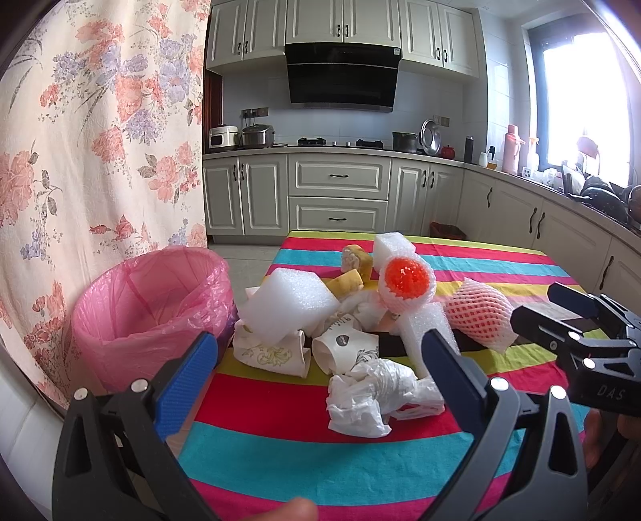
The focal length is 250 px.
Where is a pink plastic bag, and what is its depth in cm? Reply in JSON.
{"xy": [145, 310], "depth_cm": 37.1}
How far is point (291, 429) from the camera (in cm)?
19.7
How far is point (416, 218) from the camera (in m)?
1.791
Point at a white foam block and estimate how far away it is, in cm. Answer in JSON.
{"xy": [292, 301], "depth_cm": 21.6}
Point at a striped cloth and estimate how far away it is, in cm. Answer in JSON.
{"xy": [259, 447], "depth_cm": 17.6}
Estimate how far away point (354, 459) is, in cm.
16.7
